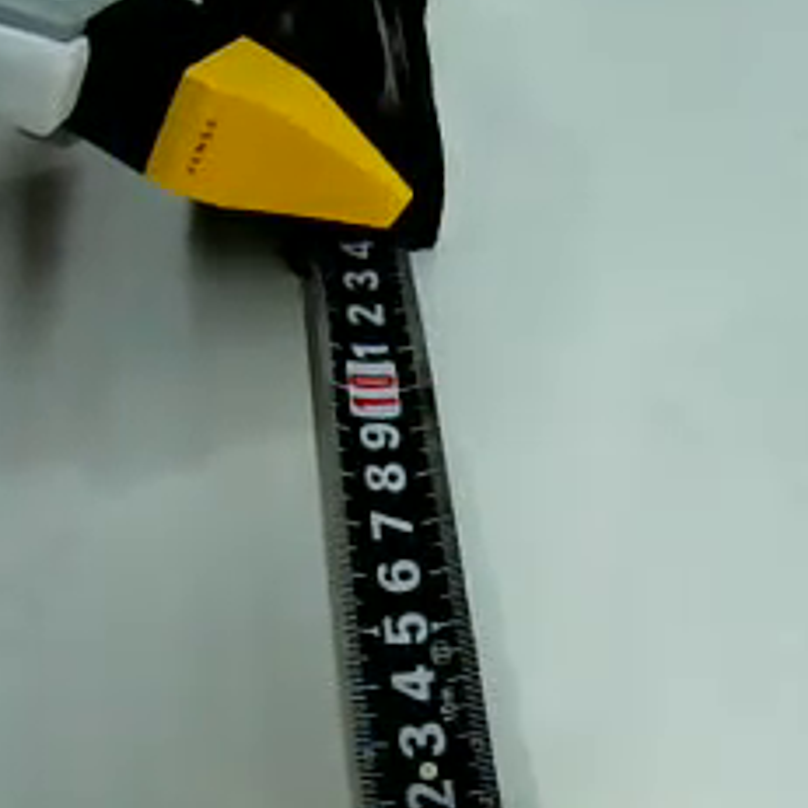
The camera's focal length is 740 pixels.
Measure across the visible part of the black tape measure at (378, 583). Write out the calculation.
Real span: about 2.1 cm
Edge pixels: (334, 591), (459, 571)
Apparent span = sqrt((459 - 334)^2 + (591 - 571)^2) = 127 px
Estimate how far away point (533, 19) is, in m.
0.20
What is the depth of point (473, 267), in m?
0.17
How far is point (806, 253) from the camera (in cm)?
16.5
